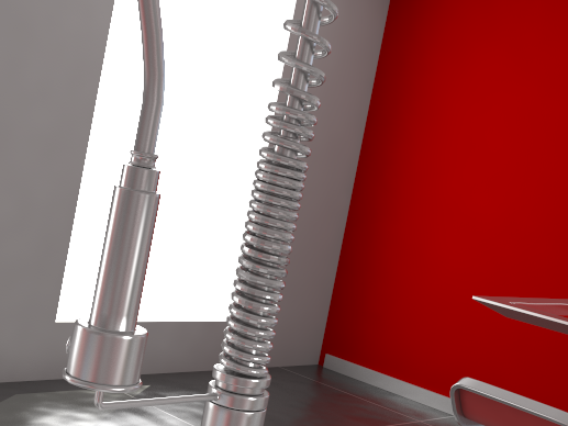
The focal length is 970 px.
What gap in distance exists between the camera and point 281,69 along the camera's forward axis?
5820 mm

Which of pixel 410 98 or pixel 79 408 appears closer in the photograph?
pixel 79 408

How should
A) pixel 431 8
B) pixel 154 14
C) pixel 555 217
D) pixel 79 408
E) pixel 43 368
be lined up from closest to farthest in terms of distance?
pixel 154 14
pixel 79 408
pixel 43 368
pixel 555 217
pixel 431 8

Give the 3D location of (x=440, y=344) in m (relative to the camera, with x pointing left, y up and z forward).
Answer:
(-0.96, -0.81, 5.99)

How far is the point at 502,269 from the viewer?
5.75 metres

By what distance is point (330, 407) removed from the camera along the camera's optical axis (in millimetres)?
5484

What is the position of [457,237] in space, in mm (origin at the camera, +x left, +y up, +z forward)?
(-1067, -152, 5970)

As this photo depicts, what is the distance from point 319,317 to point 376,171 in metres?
1.05

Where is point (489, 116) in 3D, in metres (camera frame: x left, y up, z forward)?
(-1.25, 0.58, 5.89)

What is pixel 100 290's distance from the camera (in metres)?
0.55

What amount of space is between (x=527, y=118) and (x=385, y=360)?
5.84ft

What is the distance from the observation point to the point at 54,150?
4.73 m

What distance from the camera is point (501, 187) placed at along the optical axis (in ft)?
19.0

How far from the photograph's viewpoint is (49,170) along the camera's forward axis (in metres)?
4.73

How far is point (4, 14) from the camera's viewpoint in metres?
4.41

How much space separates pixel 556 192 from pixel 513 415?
329cm

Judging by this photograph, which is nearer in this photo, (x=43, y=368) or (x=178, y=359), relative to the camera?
(x=43, y=368)

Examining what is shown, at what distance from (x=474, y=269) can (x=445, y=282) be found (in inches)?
8.5

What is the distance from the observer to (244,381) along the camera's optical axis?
2.06ft

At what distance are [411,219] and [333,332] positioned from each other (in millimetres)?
961

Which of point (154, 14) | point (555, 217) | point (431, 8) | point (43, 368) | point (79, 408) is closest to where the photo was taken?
point (154, 14)

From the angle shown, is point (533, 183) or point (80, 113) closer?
point (80, 113)

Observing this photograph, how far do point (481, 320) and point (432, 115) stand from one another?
133 cm
